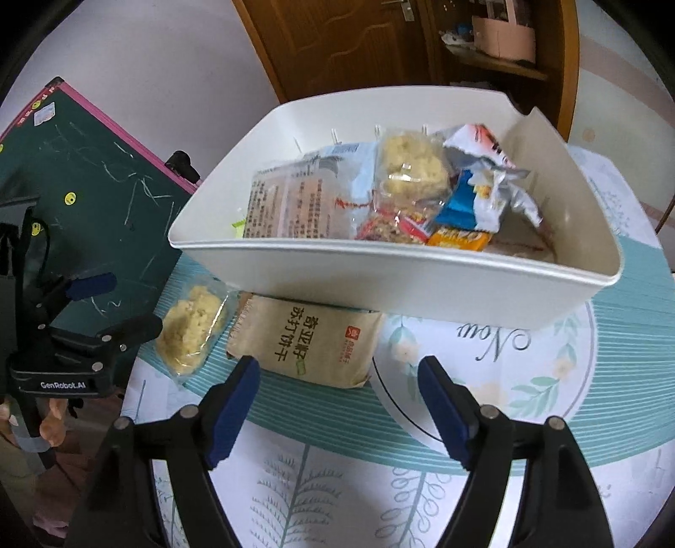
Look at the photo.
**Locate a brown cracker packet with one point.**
column 308, row 342

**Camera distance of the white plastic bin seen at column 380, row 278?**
5.3 inches

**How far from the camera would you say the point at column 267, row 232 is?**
6.9 inches

